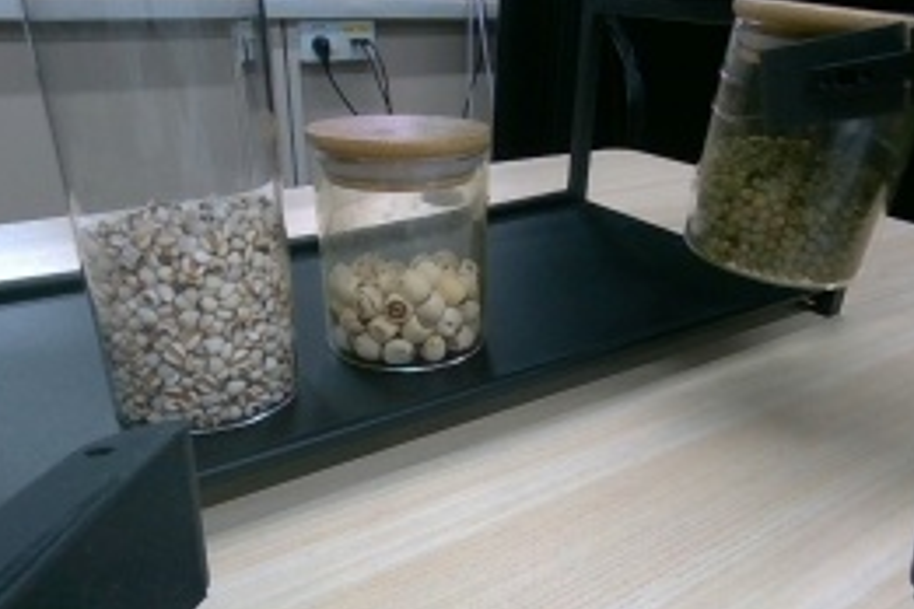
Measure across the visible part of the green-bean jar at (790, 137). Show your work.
True span ≈ 6.9 cm
Edges: (707, 119), (906, 163)
Apparent span = √((906 - 707)² + (163 - 119)²) = 204 px
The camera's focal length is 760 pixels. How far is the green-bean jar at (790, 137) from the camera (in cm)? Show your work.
Distance from the camera = focal length × true span / apparent span = 760 × 6.9 / 204 = 25.7 cm
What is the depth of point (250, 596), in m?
0.203
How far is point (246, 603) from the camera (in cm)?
20.1
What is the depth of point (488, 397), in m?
0.286
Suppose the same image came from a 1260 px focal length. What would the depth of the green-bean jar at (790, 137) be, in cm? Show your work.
Distance from the camera = focal length × true span / apparent span = 1260 × 6.9 / 204 = 42.6 cm
